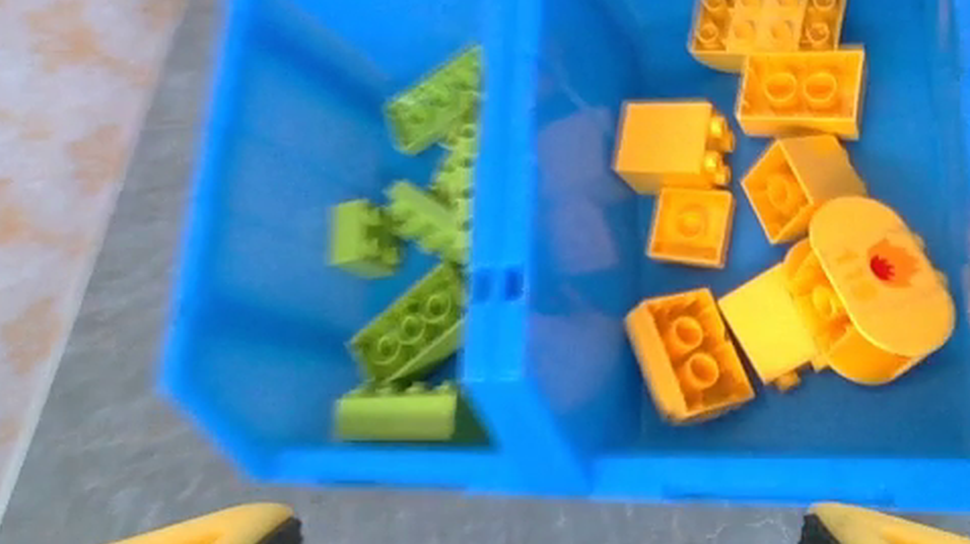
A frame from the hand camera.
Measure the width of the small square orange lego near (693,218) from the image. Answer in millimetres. 33 millimetres
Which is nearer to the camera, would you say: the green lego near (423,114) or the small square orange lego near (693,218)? The small square orange lego
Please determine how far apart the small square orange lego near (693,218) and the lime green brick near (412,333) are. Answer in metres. 0.144 metres
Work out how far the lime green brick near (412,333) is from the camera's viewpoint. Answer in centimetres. 38.1 centimetres
